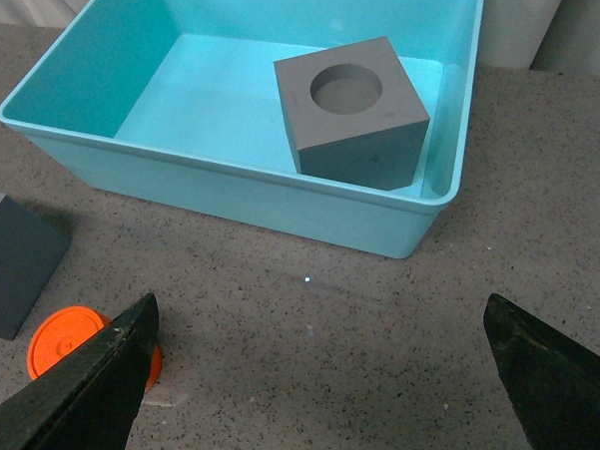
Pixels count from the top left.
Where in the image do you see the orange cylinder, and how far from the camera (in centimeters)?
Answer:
(66, 342), 21.9 cm
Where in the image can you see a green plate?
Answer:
Not in view.
